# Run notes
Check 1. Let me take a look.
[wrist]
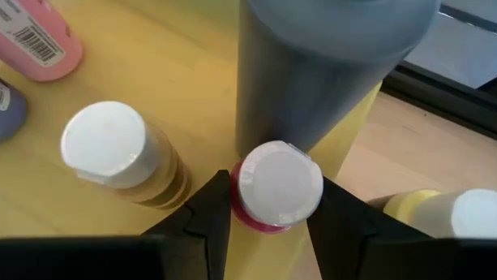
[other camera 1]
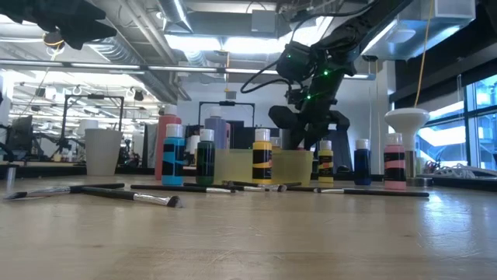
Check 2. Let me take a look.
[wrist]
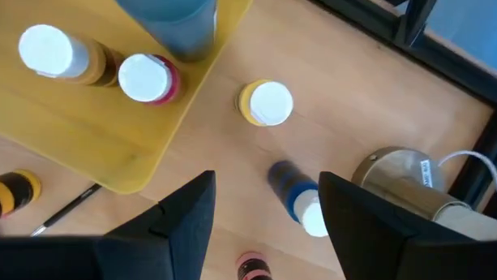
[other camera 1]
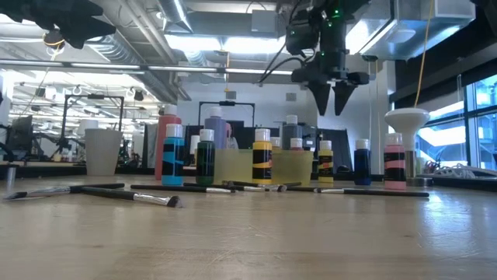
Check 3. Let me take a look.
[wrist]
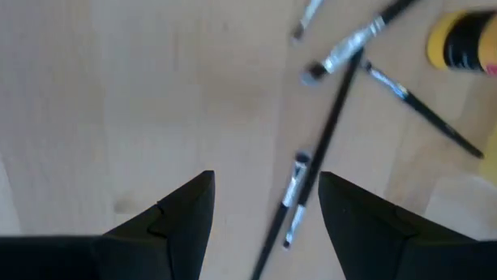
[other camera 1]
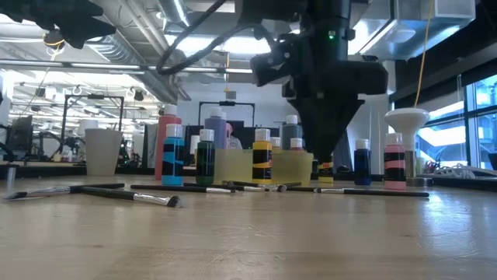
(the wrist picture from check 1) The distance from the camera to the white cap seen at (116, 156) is 83mm.
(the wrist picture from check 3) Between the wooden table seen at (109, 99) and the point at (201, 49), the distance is 51mm.
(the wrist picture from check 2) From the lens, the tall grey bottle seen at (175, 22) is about 116mm away.
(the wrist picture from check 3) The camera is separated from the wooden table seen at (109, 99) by 127mm.
